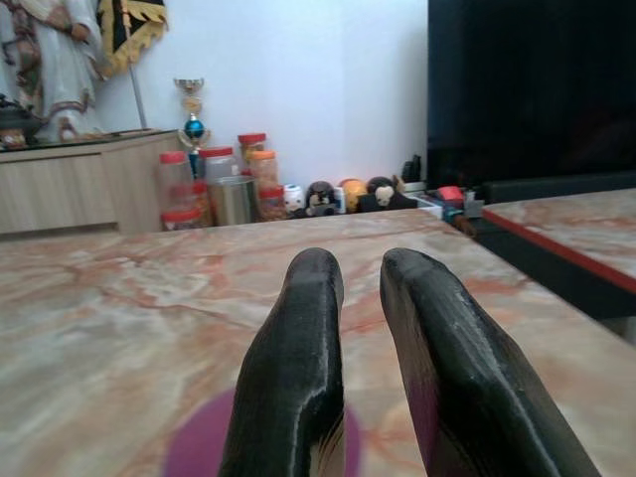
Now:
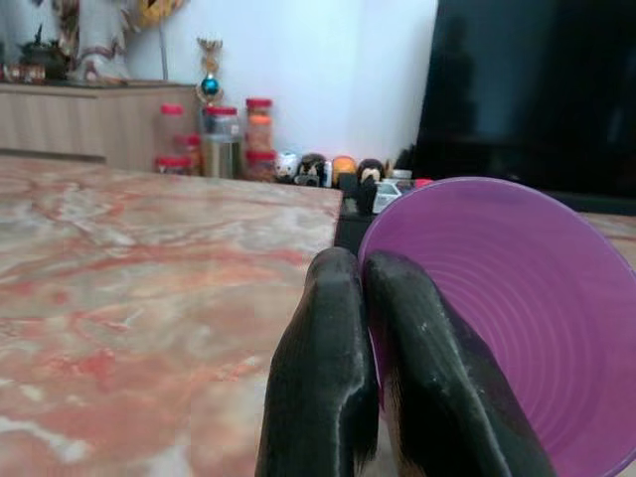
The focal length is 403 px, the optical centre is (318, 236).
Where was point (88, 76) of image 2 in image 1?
[64, 134]
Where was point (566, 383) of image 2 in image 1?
out of view
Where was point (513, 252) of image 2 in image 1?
out of view
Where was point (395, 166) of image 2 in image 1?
[404, 180]
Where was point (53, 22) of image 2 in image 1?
[6, 79]
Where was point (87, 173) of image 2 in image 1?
[122, 243]
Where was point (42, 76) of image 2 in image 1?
[21, 139]
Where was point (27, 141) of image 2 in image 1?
[12, 221]
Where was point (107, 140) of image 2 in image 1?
[119, 202]
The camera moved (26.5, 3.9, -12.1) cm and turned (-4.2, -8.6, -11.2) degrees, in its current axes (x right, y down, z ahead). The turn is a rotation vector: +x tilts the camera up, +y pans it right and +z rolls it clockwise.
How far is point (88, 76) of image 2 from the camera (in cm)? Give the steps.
In image 1: (64, 134)
Lens distortion: small
Corrected for the turn = (64, 134) rotated by (4.2, 8.6, 11.2) degrees = (162, 71)
Disparity in x = 162 - 88 = 74 px
Pixels from centre = 162 - 318 = -156 px
Depth = (focal length * move right - pixels from centre * move ahead) / disparity = (403 * 26.5 - (-156) * (-12.1)) / 74 = (10679.5 - 1887.6) / 74 = 8791.9 / 74 = 118.8 cm
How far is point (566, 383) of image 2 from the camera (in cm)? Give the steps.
In image 1: out of view, so can't triangulate
Estimated depth ≈ 11.1 cm
